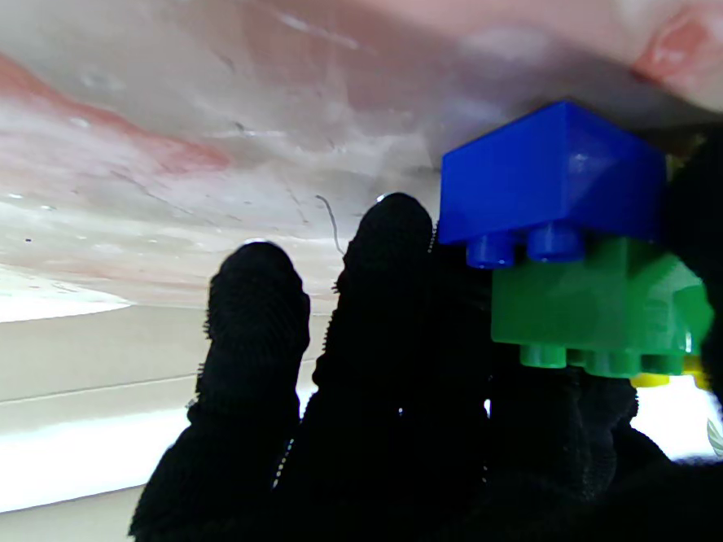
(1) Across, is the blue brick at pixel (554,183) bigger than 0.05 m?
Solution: Nope
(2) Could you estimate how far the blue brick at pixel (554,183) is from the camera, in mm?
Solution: 70
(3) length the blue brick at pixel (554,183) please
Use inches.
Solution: 1.6
